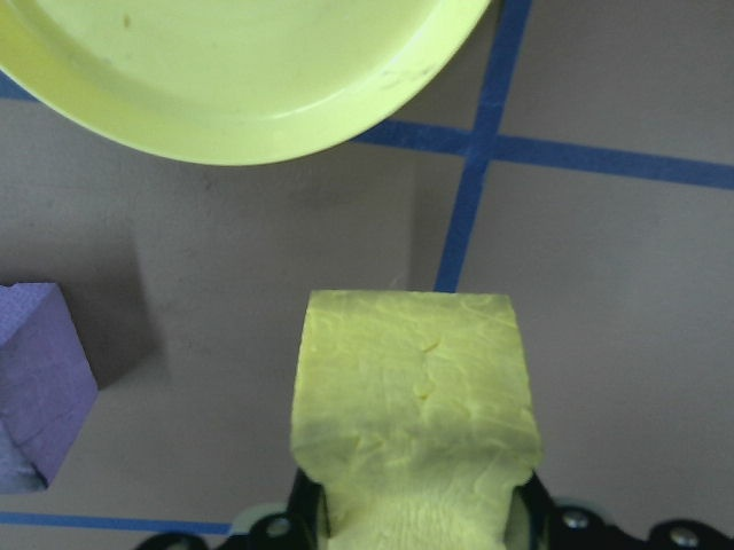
### Can you measure the yellow plate at (229, 69) to the spot at pixel (437, 504) in inches?
6.0

### Depth to the yellow block at (414, 402), please. In inches, please.
5.0

### At which pixel can you see a purple block, and how far away, in inches?
(36, 390), 8.1 inches

### how far is it the spot at pixel (219, 146) to the spot at pixel (679, 415)
In inches, please.
10.5

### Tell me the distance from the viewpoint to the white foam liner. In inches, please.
no white foam liner in this image

